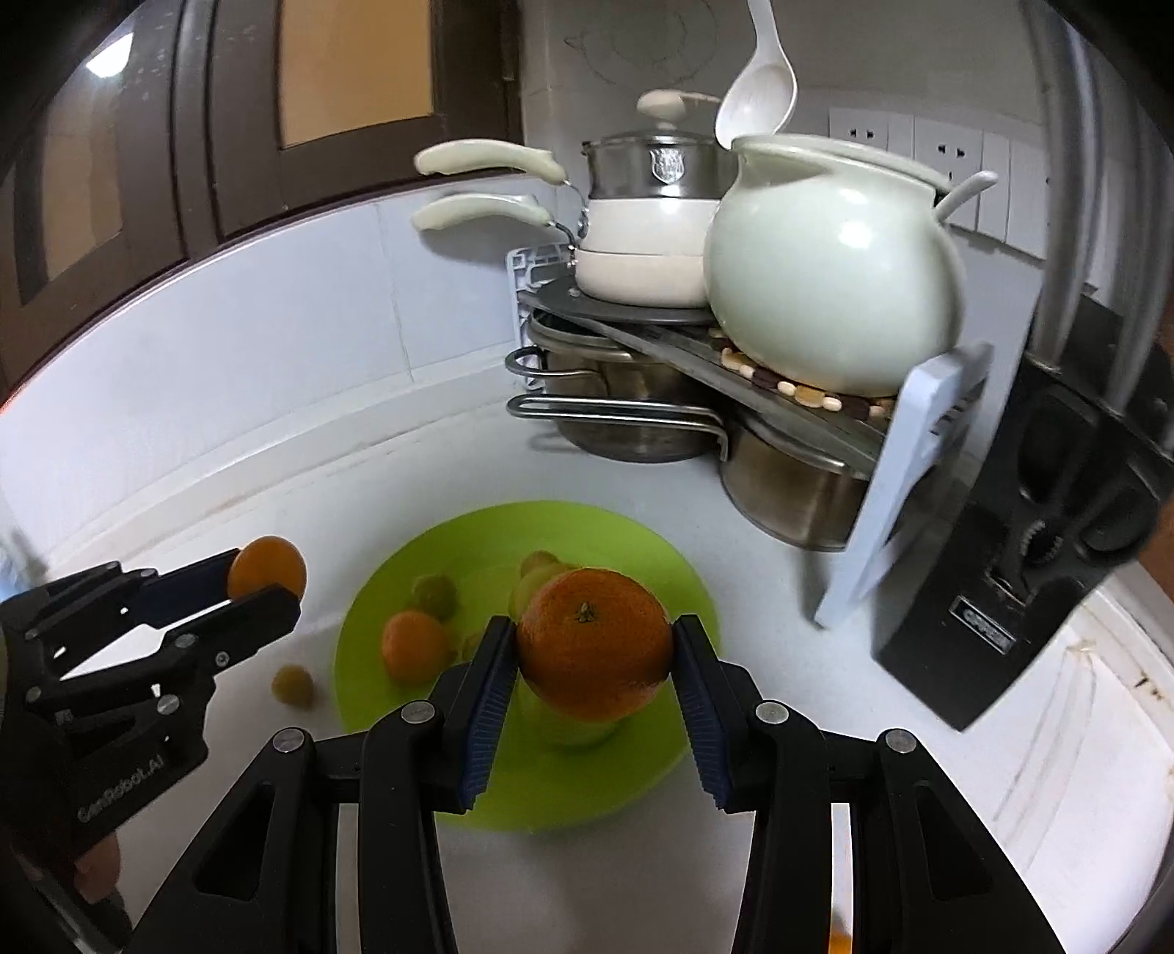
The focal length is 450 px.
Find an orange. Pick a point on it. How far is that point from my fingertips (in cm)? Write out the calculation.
Where the fingertips would meet: pixel (597, 629), depth ~ 12.9 cm
Orange: pixel (593, 634), depth ~ 10.3 cm
Forward = object depth - fingertip depth = 10.3 - 12.9 = -2.6 cm
Right of the fingertips ~ -0.1 cm
Down from the fingertips ~ -0.6 cm
Total distance = sqrt(forward**2 + right**2 + down**2) = sqrt((-2.6)**2 + (-0.1)**2 + (-0.6)**2) = 2.7 cm
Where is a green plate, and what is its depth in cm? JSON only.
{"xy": [540, 783], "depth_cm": 17.9}
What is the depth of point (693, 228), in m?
0.274
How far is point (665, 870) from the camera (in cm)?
15.3
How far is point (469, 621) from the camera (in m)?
0.265
